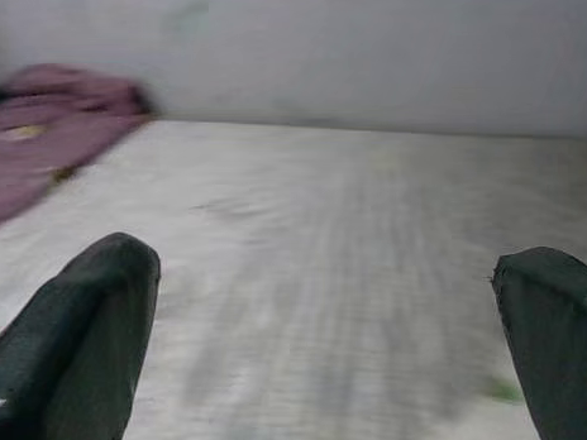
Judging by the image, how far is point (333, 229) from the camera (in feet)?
3.004

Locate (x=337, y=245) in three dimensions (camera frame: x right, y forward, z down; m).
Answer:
(0.072, 0.863, 0.044)

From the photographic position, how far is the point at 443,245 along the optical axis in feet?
2.844

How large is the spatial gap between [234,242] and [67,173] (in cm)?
49.6

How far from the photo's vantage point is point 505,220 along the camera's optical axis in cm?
94.9

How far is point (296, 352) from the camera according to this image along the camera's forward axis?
2.093 feet

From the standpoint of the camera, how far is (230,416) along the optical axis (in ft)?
1.795

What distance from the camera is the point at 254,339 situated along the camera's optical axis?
0.657 meters

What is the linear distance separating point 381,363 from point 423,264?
0.790ft

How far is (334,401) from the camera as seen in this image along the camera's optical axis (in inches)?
22.31

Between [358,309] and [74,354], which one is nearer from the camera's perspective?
[74,354]

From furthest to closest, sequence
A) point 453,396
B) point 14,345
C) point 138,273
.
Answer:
point 453,396 → point 138,273 → point 14,345

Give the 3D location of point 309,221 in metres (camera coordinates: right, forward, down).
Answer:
(0.028, 0.939, 0.005)

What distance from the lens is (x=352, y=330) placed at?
0.674m

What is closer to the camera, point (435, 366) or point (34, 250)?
point (435, 366)

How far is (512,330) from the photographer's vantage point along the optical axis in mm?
99

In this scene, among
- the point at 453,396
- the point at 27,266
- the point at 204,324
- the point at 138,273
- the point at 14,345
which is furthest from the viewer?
the point at 27,266

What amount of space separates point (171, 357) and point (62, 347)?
59.9 centimetres

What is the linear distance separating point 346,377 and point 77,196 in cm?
69.7

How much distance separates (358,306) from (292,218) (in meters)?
0.275

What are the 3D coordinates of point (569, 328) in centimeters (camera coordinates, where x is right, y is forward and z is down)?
(4.1, 7.7, 1.6)

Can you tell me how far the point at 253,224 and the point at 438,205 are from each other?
360 millimetres
